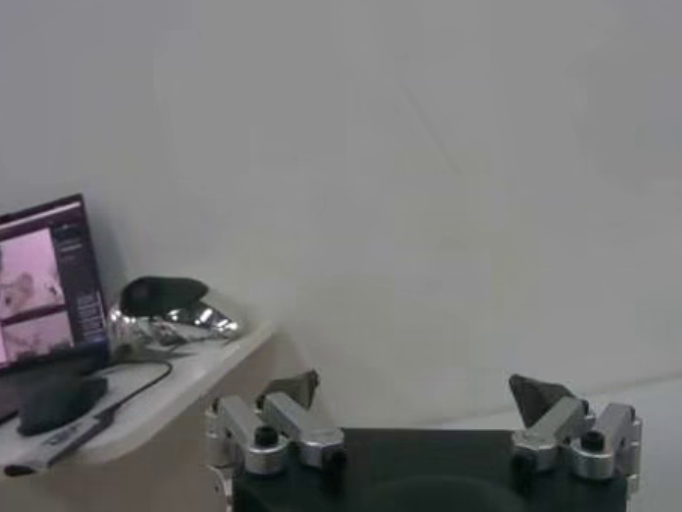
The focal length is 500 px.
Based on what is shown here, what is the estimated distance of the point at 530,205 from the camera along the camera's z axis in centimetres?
63.7

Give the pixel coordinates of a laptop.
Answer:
(2, 285)

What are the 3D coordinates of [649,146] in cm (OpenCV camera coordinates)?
(39.3, -14.0, 58.9)

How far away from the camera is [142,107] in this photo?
2.492ft

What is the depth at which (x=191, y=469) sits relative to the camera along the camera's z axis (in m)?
0.841

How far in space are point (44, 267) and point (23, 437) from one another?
1.214 feet

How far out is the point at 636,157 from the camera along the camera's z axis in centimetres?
59.4

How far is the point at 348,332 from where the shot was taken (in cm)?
73.0

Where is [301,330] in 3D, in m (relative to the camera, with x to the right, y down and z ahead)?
(-0.056, 0.111, 0.749)

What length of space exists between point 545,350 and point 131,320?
58.1 centimetres

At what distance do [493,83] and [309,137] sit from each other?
0.258 meters

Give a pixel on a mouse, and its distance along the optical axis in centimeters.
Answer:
[62,404], 52.5 centimeters

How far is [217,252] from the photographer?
765 mm

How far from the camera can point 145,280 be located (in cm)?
73.5

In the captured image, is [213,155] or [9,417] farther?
[213,155]

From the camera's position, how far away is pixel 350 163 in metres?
0.690

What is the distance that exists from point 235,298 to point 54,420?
30.1cm

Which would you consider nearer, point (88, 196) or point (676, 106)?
point (676, 106)
